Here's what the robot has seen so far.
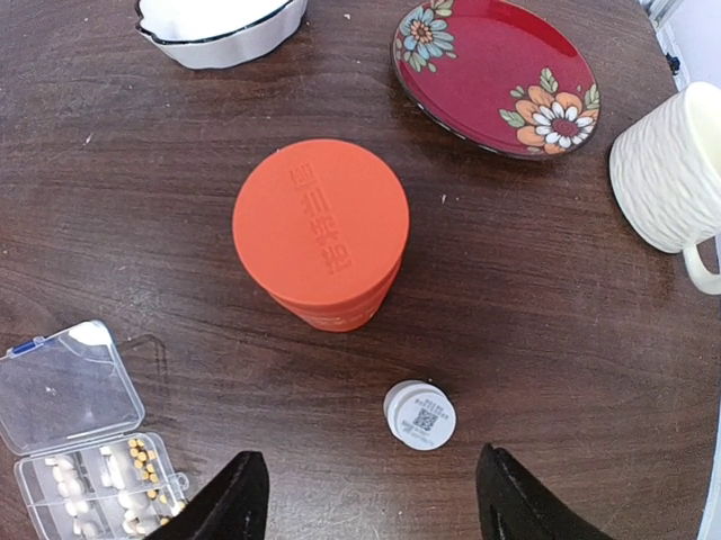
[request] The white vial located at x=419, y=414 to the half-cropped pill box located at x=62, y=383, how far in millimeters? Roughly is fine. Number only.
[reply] 201
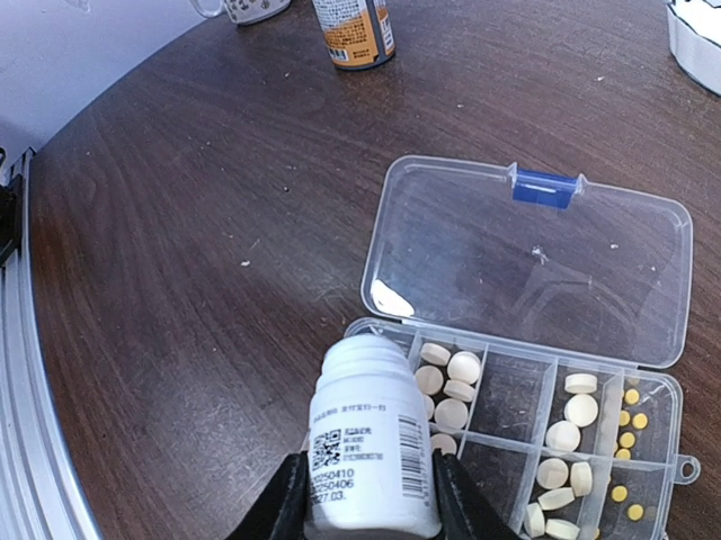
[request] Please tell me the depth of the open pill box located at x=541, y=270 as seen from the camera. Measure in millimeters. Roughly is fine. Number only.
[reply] 154
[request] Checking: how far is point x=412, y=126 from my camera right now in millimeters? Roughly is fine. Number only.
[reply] 222
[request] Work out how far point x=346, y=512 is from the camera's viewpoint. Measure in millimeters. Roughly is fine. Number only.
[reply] 66
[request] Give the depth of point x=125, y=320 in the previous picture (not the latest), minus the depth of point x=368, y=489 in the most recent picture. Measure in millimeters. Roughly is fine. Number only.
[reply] 132
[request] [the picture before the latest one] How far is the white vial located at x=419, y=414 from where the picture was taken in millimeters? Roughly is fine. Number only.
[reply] 148
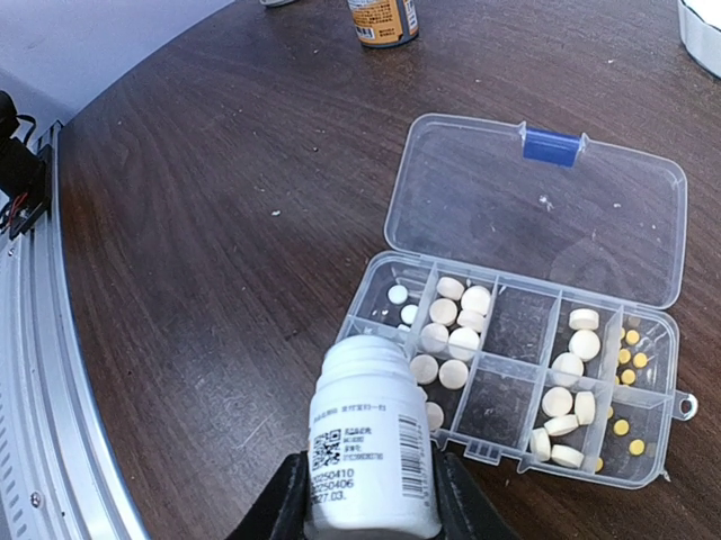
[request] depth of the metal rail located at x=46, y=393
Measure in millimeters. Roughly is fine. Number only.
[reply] 184
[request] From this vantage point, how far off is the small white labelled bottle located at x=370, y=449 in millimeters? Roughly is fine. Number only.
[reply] 76
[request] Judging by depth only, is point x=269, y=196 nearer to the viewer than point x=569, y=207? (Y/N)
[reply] N
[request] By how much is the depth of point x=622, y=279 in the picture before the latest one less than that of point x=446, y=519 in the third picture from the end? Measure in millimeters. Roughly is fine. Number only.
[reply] 40
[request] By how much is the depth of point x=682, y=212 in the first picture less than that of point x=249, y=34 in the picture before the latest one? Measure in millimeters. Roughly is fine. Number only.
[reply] 213
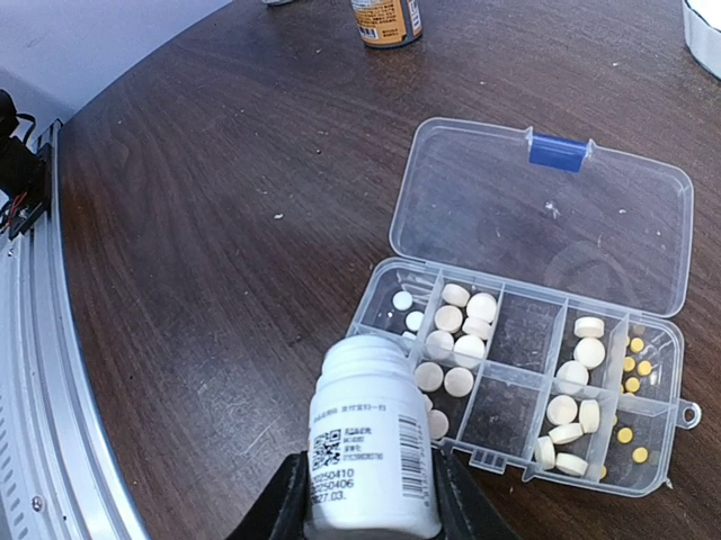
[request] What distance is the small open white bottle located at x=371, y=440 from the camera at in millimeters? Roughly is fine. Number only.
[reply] 78
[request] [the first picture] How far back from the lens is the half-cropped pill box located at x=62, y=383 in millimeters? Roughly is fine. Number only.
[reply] 168
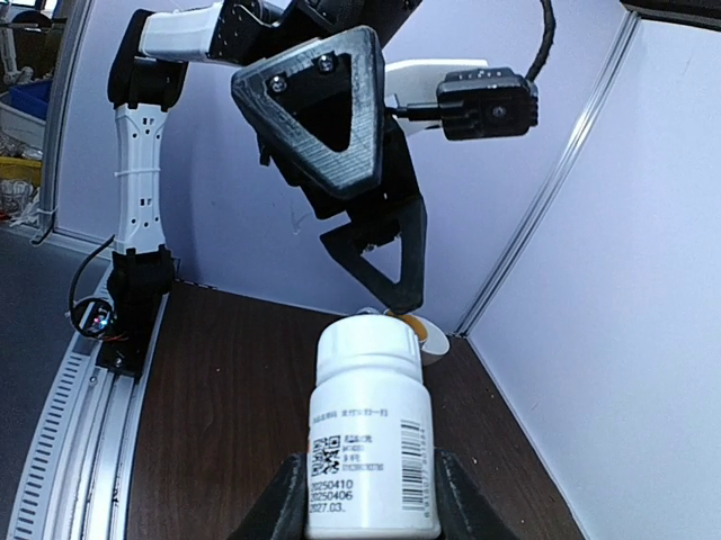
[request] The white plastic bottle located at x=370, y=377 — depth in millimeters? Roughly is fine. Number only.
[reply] 86
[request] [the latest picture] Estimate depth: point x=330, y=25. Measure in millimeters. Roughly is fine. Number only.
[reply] 210
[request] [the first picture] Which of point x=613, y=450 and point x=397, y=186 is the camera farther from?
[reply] point x=613, y=450
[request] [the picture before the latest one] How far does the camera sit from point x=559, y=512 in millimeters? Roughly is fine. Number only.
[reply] 105
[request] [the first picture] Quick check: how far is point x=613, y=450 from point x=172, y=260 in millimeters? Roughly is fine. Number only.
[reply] 302
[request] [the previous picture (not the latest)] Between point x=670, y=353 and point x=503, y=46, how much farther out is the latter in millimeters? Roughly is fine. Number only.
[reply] 143
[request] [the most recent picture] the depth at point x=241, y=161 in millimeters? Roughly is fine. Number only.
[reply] 640
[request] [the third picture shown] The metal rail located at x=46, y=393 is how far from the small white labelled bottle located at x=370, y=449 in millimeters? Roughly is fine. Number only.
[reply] 245
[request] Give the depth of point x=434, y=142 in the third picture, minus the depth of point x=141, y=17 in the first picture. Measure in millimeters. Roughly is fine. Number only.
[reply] -43
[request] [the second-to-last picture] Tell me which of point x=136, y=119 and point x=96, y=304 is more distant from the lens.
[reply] point x=136, y=119
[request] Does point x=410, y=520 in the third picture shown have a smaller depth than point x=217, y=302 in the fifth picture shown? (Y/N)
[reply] Y
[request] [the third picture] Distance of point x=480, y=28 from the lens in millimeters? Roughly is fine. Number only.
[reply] 275
